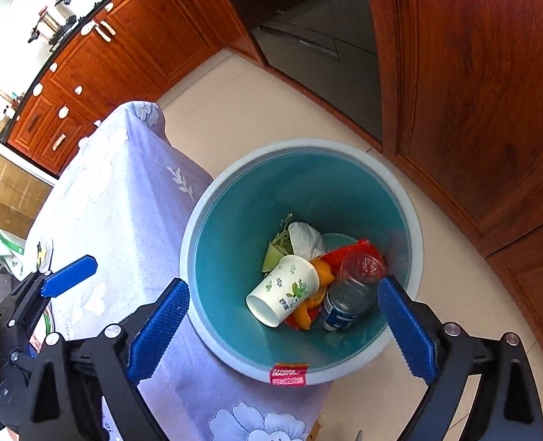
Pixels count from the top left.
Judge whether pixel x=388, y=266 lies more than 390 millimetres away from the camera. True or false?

False.

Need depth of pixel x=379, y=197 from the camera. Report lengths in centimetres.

21.7 centimetres.

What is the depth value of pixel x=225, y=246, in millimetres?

303 millimetres.

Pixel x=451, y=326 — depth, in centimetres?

6.1 centimetres.

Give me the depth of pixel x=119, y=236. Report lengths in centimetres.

22.7 centimetres.

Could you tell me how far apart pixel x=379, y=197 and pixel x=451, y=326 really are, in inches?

6.7 inches.

